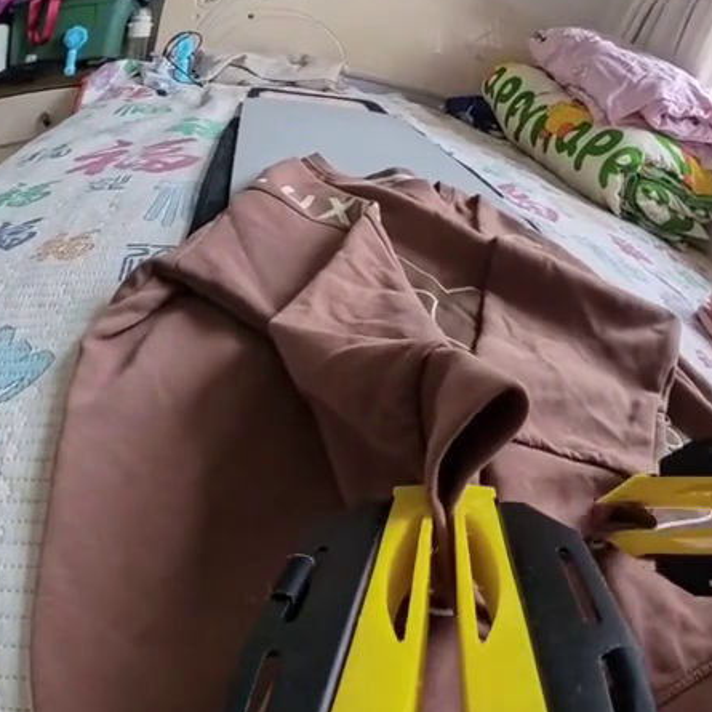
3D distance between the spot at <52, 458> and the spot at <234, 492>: 0.132 m.
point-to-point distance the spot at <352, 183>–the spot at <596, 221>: 0.837 m.
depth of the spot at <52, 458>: 0.259 m.
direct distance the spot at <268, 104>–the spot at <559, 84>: 1.245 m.
